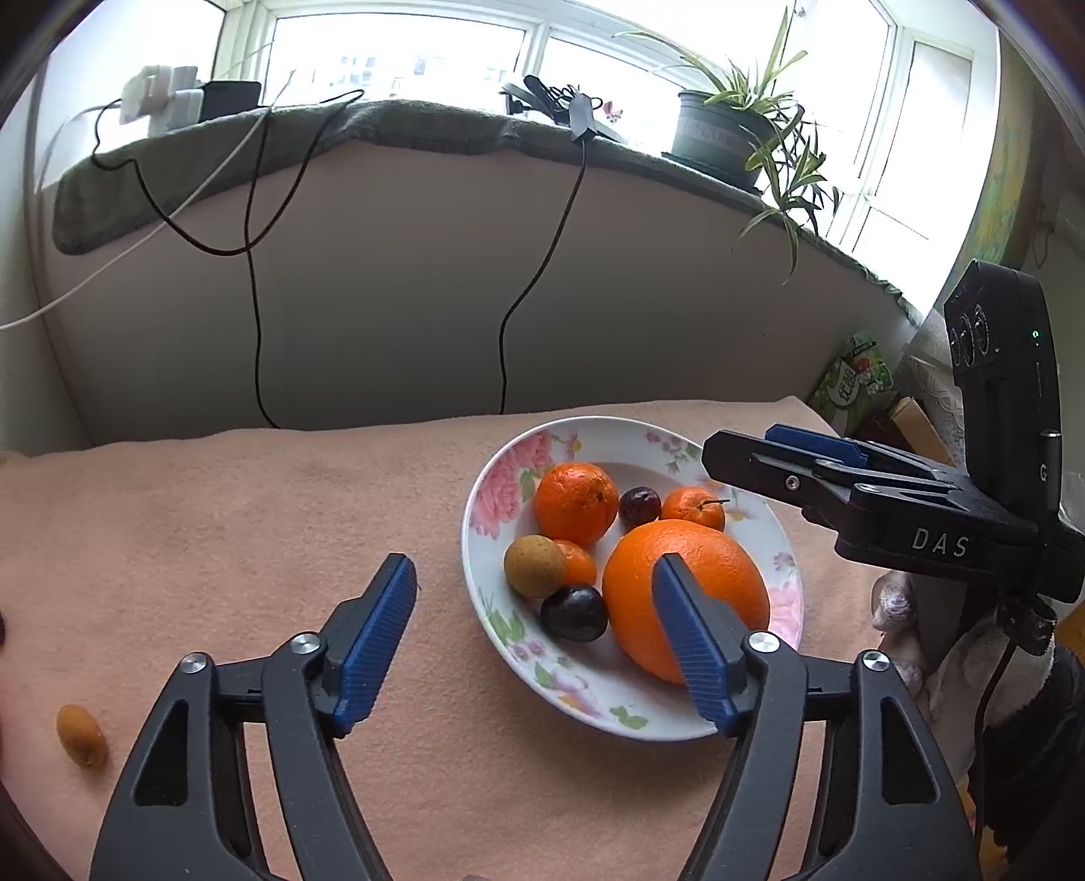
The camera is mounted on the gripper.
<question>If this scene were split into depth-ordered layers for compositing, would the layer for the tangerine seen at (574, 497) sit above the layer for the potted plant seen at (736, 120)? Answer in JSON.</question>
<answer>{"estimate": "yes"}</answer>
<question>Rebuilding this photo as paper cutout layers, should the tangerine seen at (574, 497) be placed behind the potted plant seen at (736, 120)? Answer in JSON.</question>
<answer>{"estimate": "no"}</answer>
